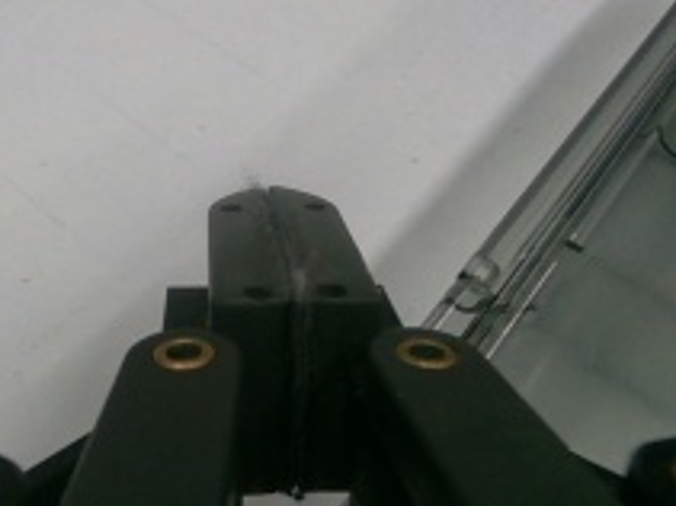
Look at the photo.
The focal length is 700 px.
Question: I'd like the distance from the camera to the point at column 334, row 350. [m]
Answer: 0.086 m

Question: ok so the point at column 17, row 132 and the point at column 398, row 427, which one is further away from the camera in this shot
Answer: the point at column 17, row 132

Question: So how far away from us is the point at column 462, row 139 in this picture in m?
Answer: 0.170 m

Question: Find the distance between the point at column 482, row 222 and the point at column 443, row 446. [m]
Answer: 0.099 m

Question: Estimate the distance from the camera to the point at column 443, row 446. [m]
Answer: 0.064 m

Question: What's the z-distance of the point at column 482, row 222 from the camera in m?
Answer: 0.158 m

